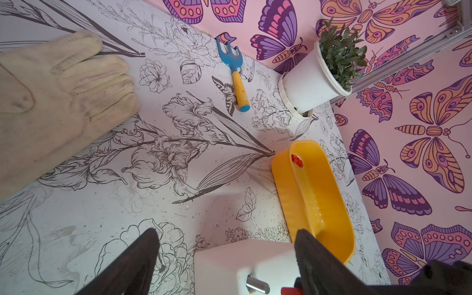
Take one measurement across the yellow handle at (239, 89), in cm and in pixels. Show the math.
True size ~ 10.5 cm
Edge pixels: (234, 71), (246, 111)
Size in pixels = sqrt((246 - 234)**2 + (111 - 71)**2) = 42 px
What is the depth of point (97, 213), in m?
0.195
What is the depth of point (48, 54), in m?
0.209
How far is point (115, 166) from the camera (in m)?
0.221
